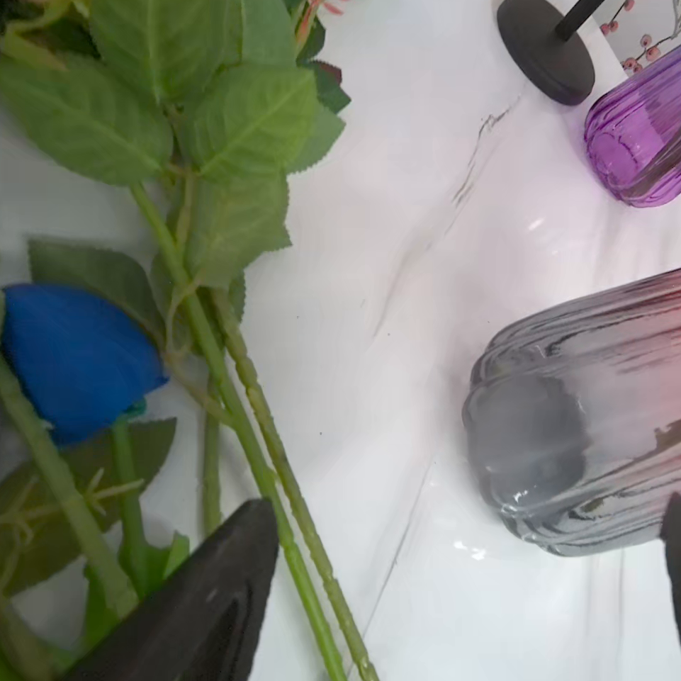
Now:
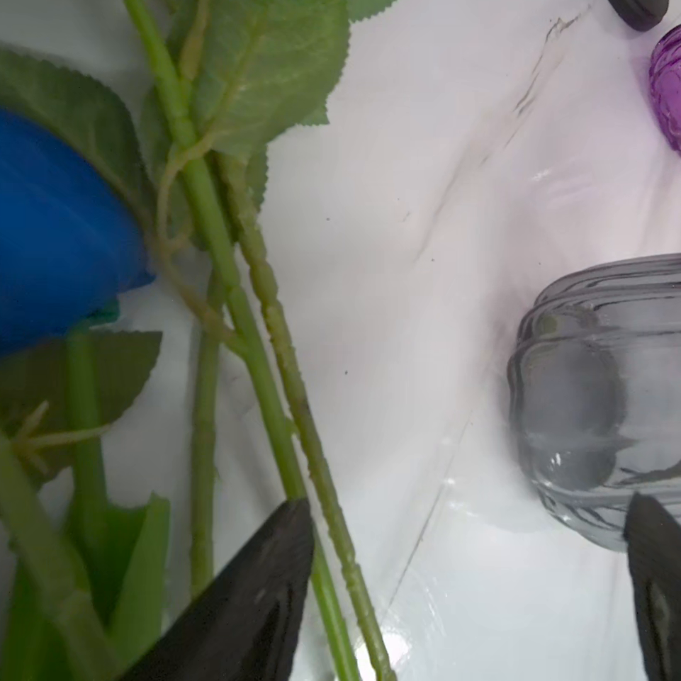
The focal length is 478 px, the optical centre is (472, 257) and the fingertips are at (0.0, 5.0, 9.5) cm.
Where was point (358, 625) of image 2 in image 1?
[340, 628]
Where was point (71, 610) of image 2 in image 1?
[125, 604]
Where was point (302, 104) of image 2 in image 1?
[260, 244]
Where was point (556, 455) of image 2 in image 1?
[509, 476]
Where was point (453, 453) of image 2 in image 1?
[419, 490]
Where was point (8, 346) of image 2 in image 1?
[78, 436]
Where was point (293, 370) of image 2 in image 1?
[273, 433]
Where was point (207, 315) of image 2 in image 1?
[207, 402]
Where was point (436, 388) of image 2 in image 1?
[399, 437]
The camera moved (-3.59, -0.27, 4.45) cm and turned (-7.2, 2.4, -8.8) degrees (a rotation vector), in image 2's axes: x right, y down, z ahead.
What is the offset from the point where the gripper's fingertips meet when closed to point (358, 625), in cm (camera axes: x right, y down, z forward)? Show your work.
In image 1: (340, 628)
Lens distortion: small
Without the rotation = (340, 628) rotated by (7.2, -2.4, 8.8) degrees = (282, 521)
Parallax in y = 521 − 625 = -104 px
Pixels from centre = 521 − 257 = 264 px
Depth = (focal length × move down − pixels from centre × move ahead) ÷ parallax = (478 × (-0.27) − 264 × 4.45) ÷ (-104) = (-129.06 − 1174.8) ÷ (-104) = -1303.86 ÷ (-104) = 12.5 cm
Right of the camera ≈ -3.0 cm
Down from the camera ≈ 9.0 cm
From the fingertips = (right, down, depth) − fingertips = (-3.0, 9.0, 12.5) − (0.0, 5.0, 9.5) = (-3.0, 4.0, 3.0) cm
Between the fingers? no
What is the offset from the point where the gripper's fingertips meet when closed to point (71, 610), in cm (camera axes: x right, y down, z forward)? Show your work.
In image 1: (125, 604)
Lens distortion: small
Without the rotation = (125, 604) rotated by (7.2, -2.4, 8.8) degrees = (77, 475)
Parallax in y = 475 − 610 = -135 px
Pixels from centre = 475 − 257 = 218 px
Depth = (focal length × move down − pixels from centre × move ahead) ÷ parallax = (478 × (-0.27) − 218 × 4.45) ÷ (-135) = (-129.06 − 970.1) ÷ (-135) = -1099.16 ÷ (-135) = 8.1 cm
Right of the camera ≈ -6.9 cm
Down from the camera ≈ 5.7 cm
From the fingertips = (right, down, depth) − fingertips = (-6.9, 5.7, 8.1) − (0.0, 5.0, 9.5) = (-6.9, 0.7, -1.4) cm
Between the fingers? no
